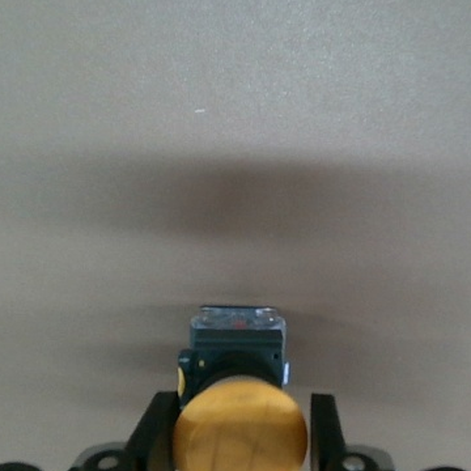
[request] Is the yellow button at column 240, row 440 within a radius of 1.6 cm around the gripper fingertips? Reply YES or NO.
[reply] NO
